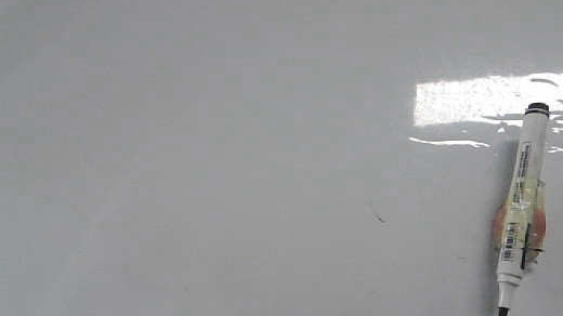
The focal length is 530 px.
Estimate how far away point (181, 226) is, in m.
0.339
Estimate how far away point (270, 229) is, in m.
0.337
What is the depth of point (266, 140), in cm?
36.1
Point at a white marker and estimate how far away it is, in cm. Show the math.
Pixel: (523, 195)
Edge pixels: (507, 209), (533, 214)
Size in the image = √((533 − 507)² + (214 − 209)²) = 26 px
True size ≈ 1.5 cm
Depth = focal length × true size / size in the image = 530 × 1.5 / 26 = 30.6 cm
